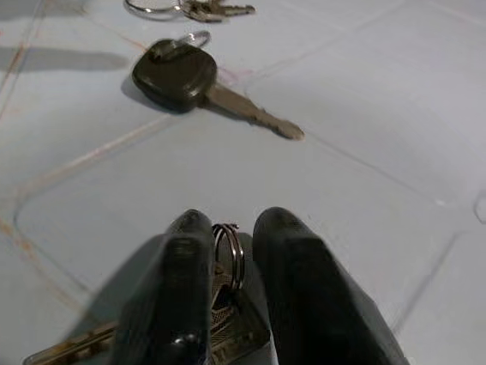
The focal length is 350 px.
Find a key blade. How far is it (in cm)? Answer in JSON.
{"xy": [220, 96], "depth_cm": 15.3}
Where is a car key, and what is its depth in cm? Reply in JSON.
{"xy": [178, 77], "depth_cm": 14.8}
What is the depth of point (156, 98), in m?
0.148
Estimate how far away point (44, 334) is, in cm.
8.9
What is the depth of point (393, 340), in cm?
6.7
